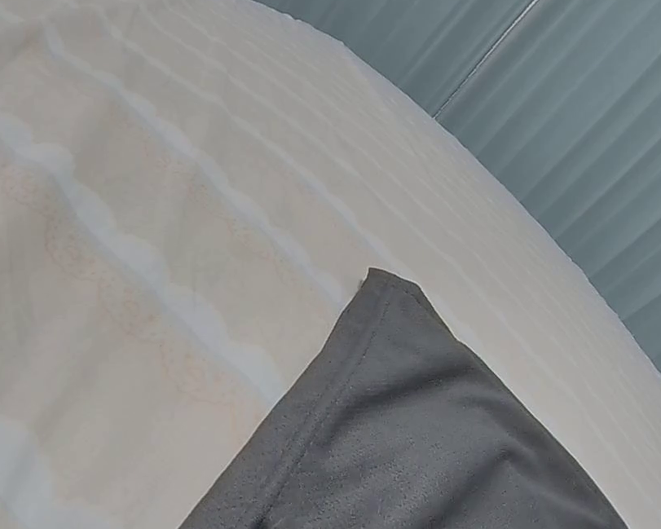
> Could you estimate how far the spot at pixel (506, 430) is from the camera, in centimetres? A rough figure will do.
20 cm
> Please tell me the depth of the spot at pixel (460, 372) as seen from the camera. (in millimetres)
211 mm
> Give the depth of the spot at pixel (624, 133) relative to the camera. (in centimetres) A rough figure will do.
127 cm
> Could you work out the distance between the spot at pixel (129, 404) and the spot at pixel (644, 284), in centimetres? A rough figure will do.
171 cm
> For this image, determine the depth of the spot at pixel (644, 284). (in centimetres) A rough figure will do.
135 cm
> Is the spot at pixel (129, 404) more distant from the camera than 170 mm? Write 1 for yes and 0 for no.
0
